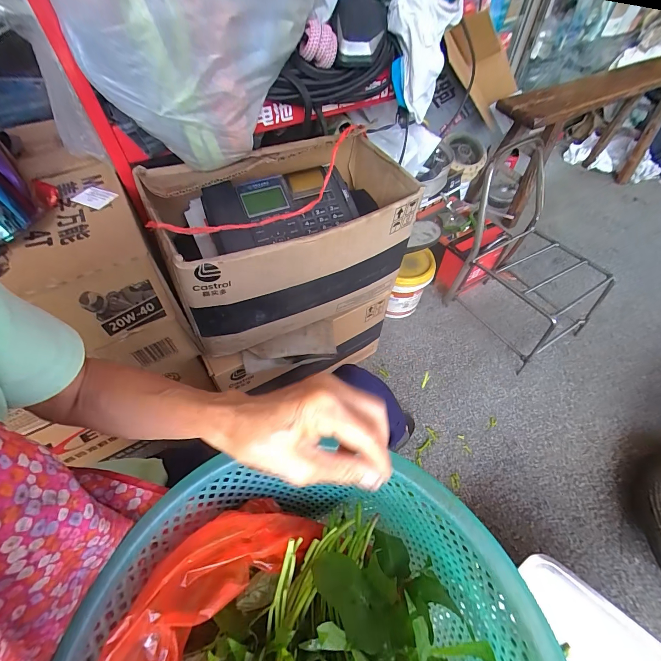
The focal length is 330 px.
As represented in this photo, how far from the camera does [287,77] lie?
527 millimetres

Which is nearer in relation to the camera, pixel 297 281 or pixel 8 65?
pixel 297 281

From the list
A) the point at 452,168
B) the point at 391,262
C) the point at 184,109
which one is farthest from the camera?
the point at 452,168

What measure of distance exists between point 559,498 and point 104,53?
102.1cm

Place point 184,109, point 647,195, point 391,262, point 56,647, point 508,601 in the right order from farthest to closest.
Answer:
point 647,195, point 391,262, point 184,109, point 56,647, point 508,601

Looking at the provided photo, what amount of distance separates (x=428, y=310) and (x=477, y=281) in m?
0.180

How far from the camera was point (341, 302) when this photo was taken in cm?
62.4

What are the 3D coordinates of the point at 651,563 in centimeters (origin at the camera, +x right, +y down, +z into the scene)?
(59.5, 43.1, 60.8)

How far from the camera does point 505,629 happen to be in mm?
229

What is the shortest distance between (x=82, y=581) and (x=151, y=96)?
50.6 cm

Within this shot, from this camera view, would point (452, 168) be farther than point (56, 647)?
Yes

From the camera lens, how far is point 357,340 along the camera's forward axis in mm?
762

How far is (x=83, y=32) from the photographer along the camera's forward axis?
0.352 m

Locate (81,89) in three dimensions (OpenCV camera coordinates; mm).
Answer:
(-323, -313, 426)

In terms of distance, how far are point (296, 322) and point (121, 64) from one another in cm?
40.7

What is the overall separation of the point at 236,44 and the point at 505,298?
917 mm

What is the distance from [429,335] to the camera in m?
0.929

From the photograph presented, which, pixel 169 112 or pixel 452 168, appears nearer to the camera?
pixel 169 112

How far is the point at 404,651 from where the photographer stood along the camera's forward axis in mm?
256

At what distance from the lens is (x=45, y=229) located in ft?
1.452

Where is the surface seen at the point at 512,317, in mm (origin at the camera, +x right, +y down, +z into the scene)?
(530, -38, 955)

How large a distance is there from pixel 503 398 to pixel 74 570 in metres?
0.837

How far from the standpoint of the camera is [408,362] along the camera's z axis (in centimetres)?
88.1
